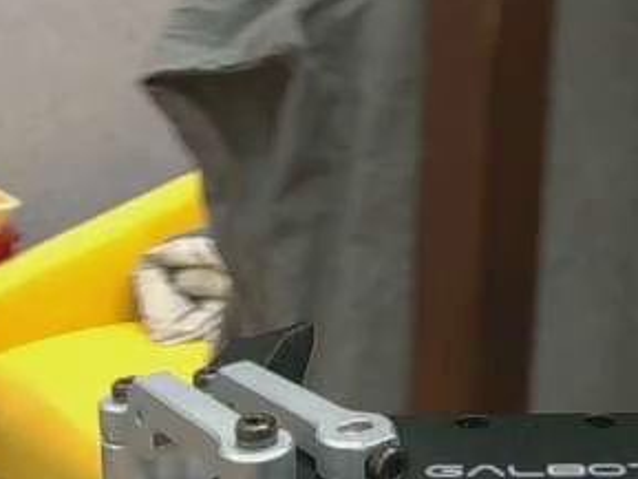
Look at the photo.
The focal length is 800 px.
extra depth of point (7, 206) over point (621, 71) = 1.19 m
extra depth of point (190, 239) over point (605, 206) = 1.24 m
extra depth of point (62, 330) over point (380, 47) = 0.99 m
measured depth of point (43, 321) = 1.53 m
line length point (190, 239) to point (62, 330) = 0.27 m
